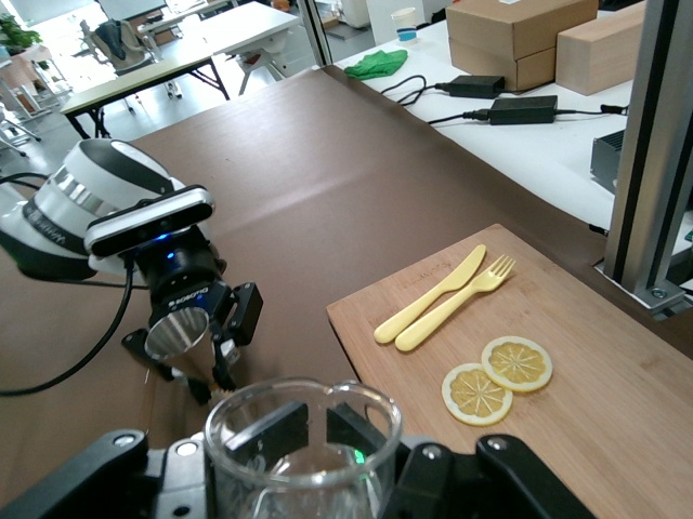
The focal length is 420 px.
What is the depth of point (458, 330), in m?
0.41
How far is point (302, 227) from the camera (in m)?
0.66
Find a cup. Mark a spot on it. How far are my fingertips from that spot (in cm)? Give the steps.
Where the fingertips would meet: pixel (321, 413), depth ≈ 16.4 cm
Cup: pixel (299, 448), depth ≈ 13.8 cm
Forward = object depth - fingertip depth = 13.8 - 16.4 = -2.6 cm
Right of the fingertips ≈ -0.6 cm
Down from the fingertips ≈ 0.2 cm
Total distance = √(forward² + right² + down²) = √((-2.6)² + (-0.6)² + 0.2²) = 2.7 cm
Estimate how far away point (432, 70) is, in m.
1.04
